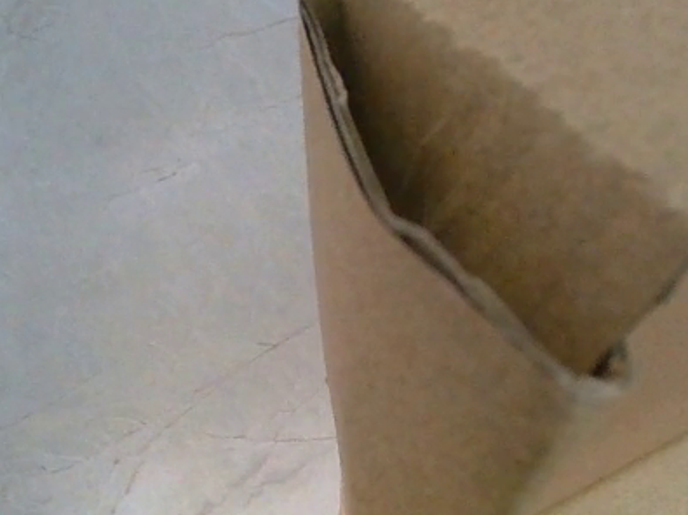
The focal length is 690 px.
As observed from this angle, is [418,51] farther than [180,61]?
No

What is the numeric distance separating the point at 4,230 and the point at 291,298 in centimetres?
11.1

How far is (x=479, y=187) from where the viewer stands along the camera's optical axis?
0.063m

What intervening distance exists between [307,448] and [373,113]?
0.233 meters

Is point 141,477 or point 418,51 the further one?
point 141,477

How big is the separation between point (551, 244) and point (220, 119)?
24.7 cm

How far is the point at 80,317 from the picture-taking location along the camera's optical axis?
10.00 inches

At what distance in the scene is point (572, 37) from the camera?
0.212 feet

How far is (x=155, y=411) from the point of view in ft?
0.862

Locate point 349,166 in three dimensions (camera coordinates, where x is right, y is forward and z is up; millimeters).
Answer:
(1, 68, 9)

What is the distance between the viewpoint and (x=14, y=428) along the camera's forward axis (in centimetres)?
24.0

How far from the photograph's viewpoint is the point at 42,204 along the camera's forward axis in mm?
252

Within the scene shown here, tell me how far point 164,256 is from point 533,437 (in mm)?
241

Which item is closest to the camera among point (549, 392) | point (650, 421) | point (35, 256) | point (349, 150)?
point (549, 392)

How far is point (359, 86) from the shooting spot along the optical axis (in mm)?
84

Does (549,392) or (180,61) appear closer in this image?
(549,392)

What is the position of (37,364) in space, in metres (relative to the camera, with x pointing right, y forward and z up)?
(-0.109, 0.246, -0.038)

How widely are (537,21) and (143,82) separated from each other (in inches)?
9.01

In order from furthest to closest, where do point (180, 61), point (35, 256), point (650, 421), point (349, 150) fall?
1. point (180, 61)
2. point (35, 256)
3. point (650, 421)
4. point (349, 150)

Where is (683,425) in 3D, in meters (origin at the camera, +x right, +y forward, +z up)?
(0.089, 0.172, -0.044)

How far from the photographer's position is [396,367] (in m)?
0.060

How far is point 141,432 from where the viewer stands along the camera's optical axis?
10.23 inches
